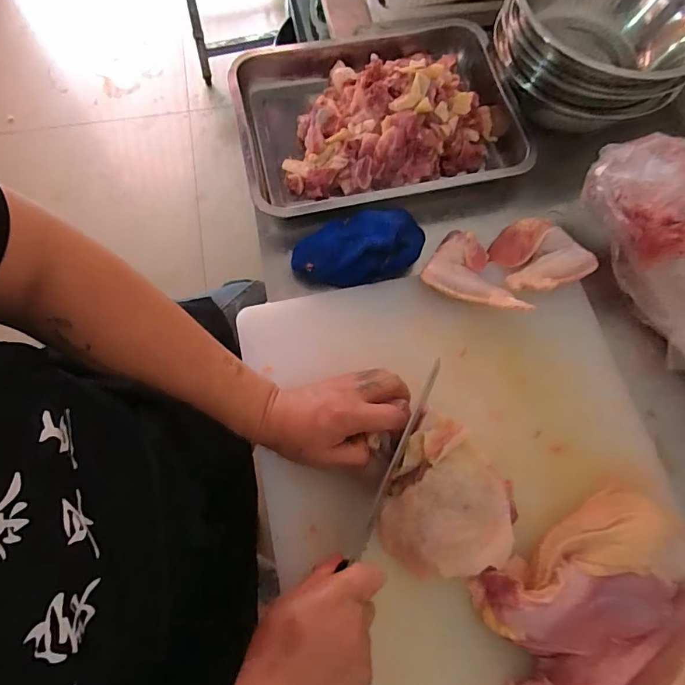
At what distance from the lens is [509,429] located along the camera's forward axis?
0.501 metres

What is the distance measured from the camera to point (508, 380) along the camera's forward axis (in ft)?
1.684

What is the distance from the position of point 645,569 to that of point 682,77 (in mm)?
519

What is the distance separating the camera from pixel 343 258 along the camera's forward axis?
513 mm

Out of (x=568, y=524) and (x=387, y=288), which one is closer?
(x=568, y=524)

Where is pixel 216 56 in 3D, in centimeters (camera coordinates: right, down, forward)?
(-41.3, -92.7, 145.3)

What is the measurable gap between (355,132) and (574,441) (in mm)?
424

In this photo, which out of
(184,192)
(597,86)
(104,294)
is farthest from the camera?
(184,192)

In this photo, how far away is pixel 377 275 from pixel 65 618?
417mm

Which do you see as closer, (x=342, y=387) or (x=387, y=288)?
(x=342, y=387)

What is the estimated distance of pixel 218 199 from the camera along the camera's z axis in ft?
4.763

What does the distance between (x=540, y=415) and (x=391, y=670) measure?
296mm

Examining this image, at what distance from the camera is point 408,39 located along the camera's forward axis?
2.135 feet

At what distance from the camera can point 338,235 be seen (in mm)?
528

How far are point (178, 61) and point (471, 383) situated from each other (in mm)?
1613

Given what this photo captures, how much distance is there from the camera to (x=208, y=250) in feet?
4.641

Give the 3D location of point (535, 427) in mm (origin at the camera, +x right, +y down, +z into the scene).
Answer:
(200, 90, 501)

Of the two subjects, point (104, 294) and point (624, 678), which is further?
point (624, 678)

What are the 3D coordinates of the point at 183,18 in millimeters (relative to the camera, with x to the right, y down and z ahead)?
(-564, -1141, 1569)

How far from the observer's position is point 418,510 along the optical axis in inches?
16.49

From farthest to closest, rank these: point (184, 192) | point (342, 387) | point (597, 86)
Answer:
point (184, 192), point (597, 86), point (342, 387)

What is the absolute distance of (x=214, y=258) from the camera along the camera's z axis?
4.616 feet

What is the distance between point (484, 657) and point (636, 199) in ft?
1.544
